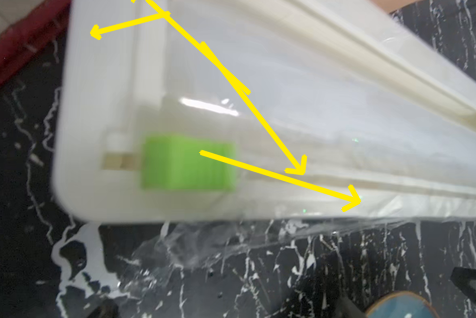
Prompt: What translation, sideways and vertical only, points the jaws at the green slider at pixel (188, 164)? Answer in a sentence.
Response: Lining up the fingers on the green slider at pixel (188, 164) means moving them 0.8 centimeters left and 6.3 centimeters up.

